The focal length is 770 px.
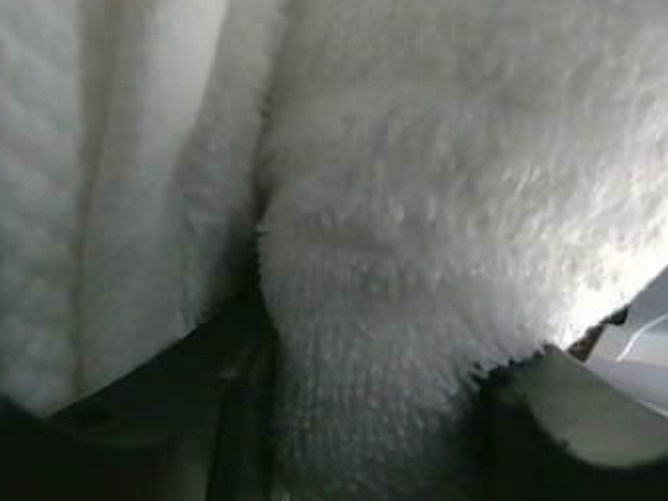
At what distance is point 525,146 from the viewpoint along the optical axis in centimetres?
9.4

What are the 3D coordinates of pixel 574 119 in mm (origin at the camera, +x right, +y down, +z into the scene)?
(30, -16, 92)

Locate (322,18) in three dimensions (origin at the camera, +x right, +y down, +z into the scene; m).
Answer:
(-0.002, -0.033, 0.109)

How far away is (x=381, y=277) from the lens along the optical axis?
0.334 feet

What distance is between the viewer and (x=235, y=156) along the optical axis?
114 mm

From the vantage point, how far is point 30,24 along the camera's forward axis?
0.275 feet

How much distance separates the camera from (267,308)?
11.5 centimetres

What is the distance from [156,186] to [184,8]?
0.080 ft

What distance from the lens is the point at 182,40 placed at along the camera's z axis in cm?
9.8

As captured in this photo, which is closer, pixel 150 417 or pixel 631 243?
pixel 150 417

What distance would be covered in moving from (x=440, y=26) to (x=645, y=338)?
371 millimetres

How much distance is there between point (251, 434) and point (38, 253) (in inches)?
1.38

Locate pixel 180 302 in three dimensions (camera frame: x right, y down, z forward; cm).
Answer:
(-2.3, 0.8, 11.9)

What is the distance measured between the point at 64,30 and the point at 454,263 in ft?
0.178

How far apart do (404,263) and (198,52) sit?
0.039 m

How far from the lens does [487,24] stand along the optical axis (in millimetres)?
94

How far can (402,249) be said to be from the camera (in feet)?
0.327

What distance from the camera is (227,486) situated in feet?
0.279

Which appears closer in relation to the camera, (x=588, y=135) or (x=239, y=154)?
(x=588, y=135)

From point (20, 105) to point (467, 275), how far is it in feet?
0.186

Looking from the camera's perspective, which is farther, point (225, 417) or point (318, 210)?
point (318, 210)
